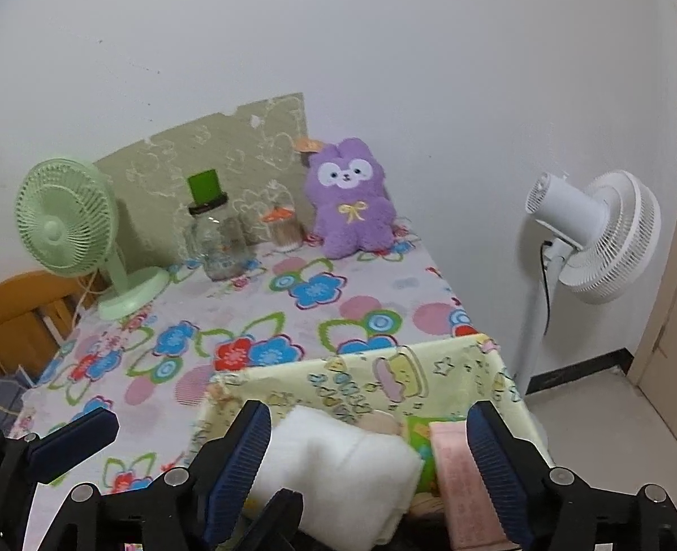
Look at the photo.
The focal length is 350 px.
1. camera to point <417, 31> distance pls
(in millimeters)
534mm or so.
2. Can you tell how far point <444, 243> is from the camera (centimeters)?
It's roughly 74.9cm from the lens.
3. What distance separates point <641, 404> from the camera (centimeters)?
Somewhere near 85.7cm.
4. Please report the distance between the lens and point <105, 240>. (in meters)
Its depth is about 0.487m.
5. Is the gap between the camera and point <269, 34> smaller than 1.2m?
Yes.
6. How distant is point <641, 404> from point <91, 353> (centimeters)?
Close to 162.2cm.
